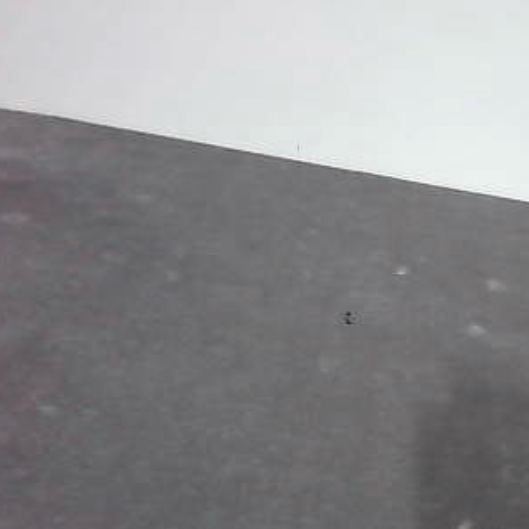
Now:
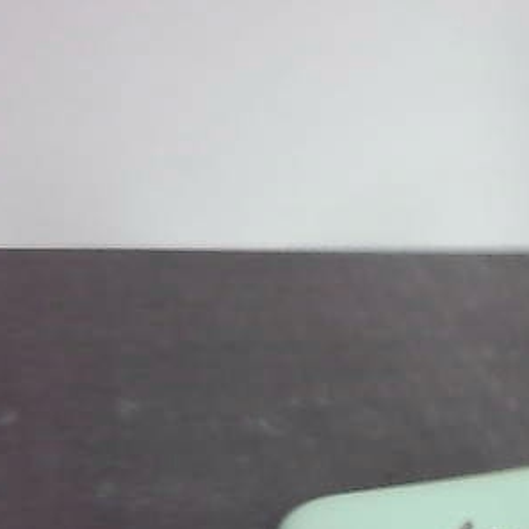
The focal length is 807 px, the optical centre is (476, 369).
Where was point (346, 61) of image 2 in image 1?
out of view
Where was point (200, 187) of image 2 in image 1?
out of view
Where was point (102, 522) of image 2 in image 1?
[472, 347]
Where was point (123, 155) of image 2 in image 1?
[516, 108]
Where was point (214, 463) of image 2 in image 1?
out of view
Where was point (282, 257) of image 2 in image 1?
out of view
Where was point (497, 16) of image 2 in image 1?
out of view
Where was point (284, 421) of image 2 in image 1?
out of view
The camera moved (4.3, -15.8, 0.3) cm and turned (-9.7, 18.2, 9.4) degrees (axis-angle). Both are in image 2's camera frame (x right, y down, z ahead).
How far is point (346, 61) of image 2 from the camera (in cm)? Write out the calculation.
Same point in image 1: out of view, so can't triangulate
Depth by eye ≈ 63.5 cm
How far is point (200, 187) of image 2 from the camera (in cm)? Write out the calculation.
Same point in image 1: out of view, so can't triangulate
Depth by eye ≈ 64.7 cm
